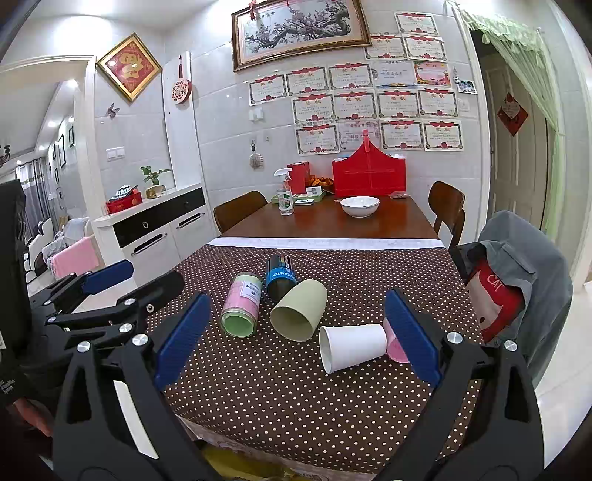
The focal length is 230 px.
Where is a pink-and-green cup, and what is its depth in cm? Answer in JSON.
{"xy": [241, 305], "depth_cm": 36.8}
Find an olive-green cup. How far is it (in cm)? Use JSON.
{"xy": [298, 309], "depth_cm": 33.2}
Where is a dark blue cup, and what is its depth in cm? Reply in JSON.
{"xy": [280, 276], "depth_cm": 44.6}
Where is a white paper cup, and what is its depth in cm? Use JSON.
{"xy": [352, 346], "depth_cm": 26.8}
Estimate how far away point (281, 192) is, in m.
1.032
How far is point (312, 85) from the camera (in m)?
1.237
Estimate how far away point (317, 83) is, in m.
1.221
